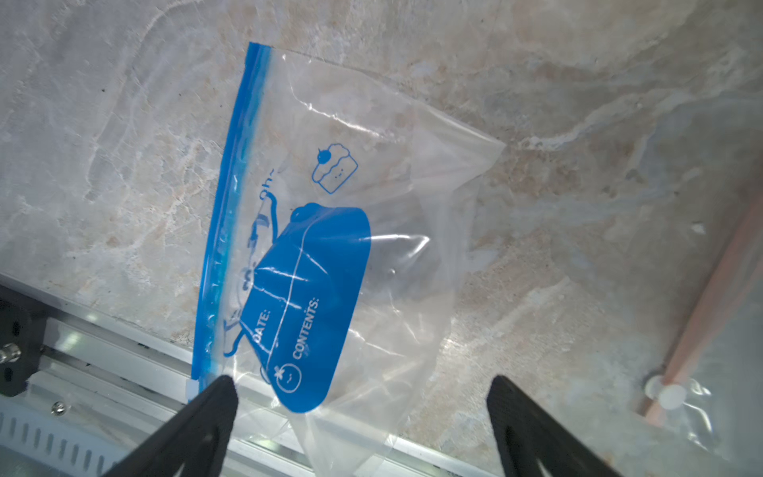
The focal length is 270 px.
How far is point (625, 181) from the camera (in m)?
0.161
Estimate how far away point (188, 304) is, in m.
0.191
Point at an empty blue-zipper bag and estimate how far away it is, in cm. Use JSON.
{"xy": [413, 165], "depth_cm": 16.9}
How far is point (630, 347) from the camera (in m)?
0.169
